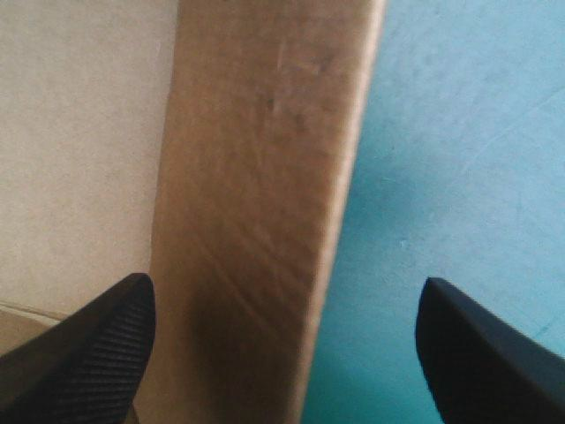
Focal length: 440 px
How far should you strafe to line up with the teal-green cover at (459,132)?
0.069 m right

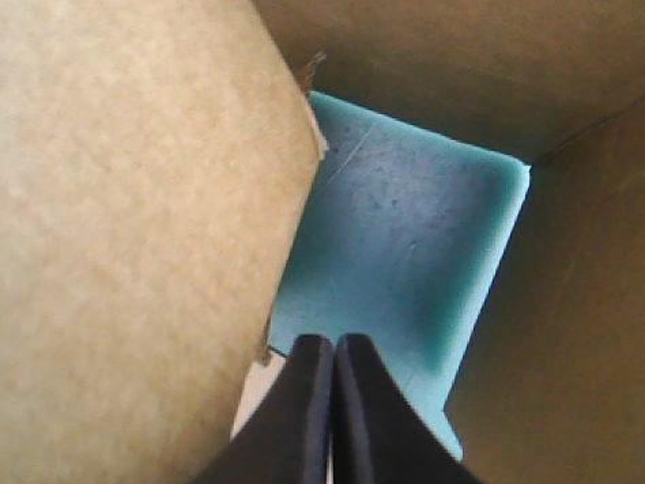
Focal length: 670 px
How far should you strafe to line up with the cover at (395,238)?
0.027 m right

